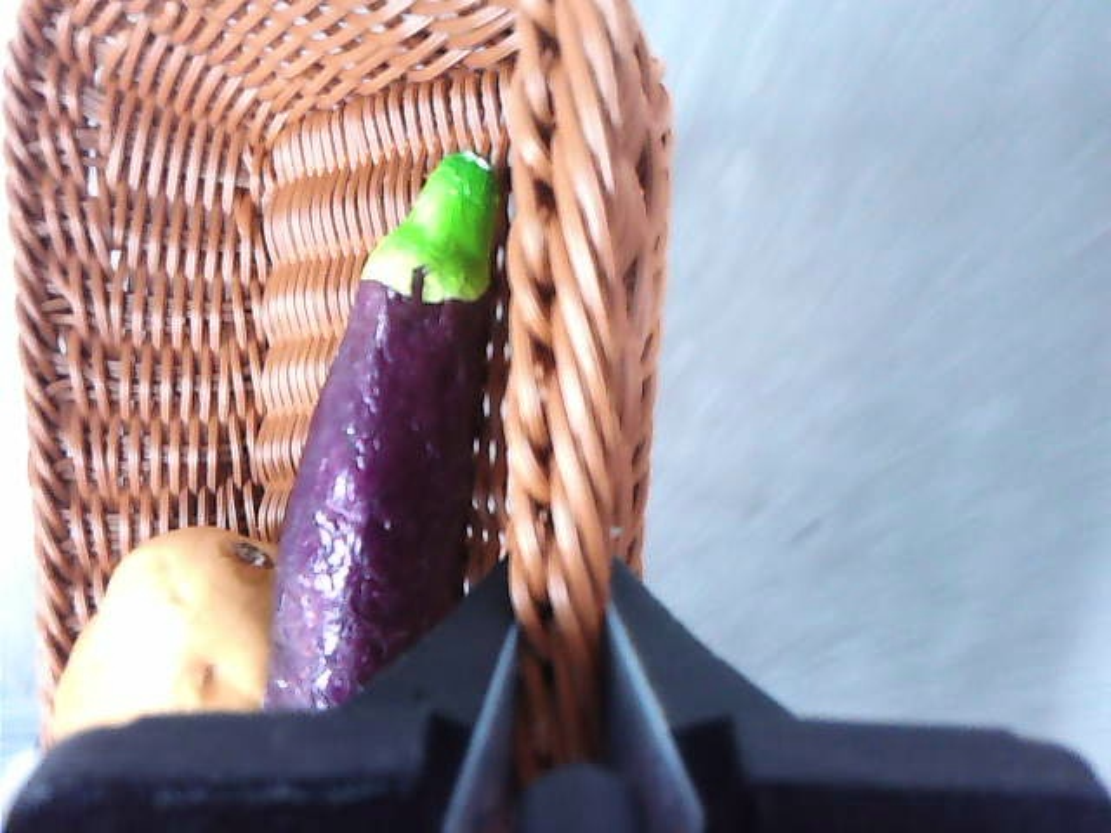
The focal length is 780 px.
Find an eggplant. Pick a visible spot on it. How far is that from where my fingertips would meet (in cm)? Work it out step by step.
Where the fingertips would meet: pixel (575, 601), depth ≈ 12.3 cm
Eggplant: pixel (379, 502), depth ≈ 15.9 cm
Ahead = object depth - fingertip depth = 15.9 - 12.3 = 3.6 cm
Right of the fingertips ≈ -4.0 cm
Down from the fingertips ≈ -1.2 cm
Distance = √(ahead² + right² + down²) = √(3.6² + (-4.0)² + (-1.2)²) = 5.5 cm
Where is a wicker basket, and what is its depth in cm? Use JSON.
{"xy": [214, 155], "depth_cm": 23.1}
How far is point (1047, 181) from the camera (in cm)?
32.8
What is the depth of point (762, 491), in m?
0.35
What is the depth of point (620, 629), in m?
0.10
